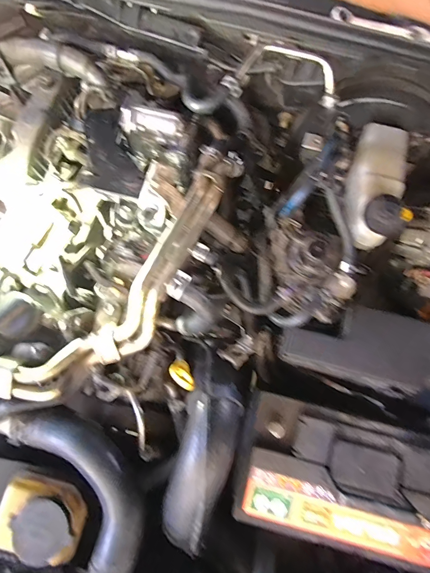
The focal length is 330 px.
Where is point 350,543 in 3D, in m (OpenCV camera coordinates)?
(0.176, 0.334, 0.427)

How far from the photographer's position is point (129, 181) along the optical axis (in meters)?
0.458

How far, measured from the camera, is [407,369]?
0.480 metres

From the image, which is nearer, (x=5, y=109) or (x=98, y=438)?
(x=98, y=438)

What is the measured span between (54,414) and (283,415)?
12.50 inches

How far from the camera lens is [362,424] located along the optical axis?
47.3 cm

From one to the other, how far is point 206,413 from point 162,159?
0.389m

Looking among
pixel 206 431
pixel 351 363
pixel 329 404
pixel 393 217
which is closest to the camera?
pixel 206 431

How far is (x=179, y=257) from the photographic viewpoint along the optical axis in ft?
1.353

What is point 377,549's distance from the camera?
1.396 feet

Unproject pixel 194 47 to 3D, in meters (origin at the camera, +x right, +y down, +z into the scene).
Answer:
(-0.030, -0.350, 0.481)

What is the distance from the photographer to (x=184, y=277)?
1.342ft

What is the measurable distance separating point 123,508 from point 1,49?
0.687m

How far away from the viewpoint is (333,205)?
16.45 inches

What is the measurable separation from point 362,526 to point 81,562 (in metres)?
0.369

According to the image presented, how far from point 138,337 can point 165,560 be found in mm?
317

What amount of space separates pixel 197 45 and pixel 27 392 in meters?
0.533

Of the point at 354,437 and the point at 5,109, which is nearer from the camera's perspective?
the point at 354,437

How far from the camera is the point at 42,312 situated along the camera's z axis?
0.449m

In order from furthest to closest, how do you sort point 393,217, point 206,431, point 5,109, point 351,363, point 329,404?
point 5,109, point 329,404, point 351,363, point 393,217, point 206,431

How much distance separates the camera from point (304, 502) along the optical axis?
43.6cm

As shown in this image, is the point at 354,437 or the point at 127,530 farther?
the point at 354,437

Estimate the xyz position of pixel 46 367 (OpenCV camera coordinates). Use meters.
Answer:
(-0.210, 0.100, 0.409)
